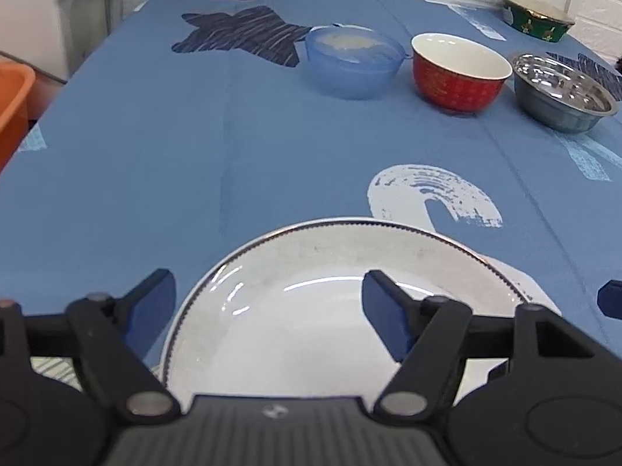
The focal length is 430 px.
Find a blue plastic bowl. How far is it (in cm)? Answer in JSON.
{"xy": [351, 63], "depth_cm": 37.9}
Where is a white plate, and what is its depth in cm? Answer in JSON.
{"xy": [273, 322], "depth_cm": 20.1}
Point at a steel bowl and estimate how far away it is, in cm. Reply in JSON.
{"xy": [567, 104], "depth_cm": 36.8}
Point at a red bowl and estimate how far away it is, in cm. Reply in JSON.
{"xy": [461, 75], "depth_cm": 36.1}
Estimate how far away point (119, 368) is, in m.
0.068
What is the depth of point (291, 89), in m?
0.421
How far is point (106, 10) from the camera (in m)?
0.776
